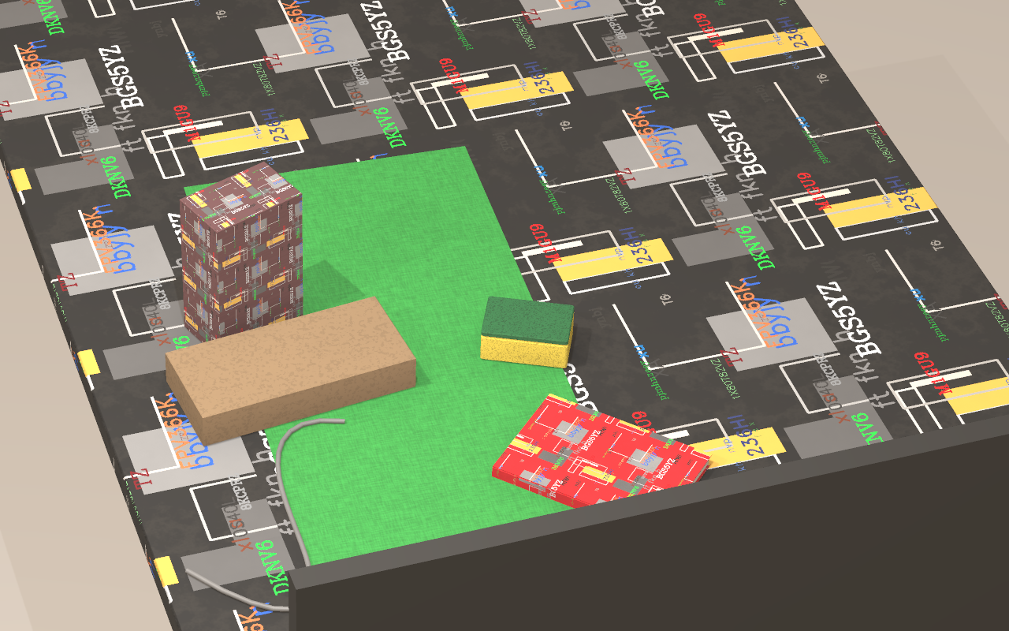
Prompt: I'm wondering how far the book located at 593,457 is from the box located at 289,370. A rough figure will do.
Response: 0.3 meters

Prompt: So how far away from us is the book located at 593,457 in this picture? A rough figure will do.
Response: 3.1 meters

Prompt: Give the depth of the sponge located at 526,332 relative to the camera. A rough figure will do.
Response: 3.2 meters

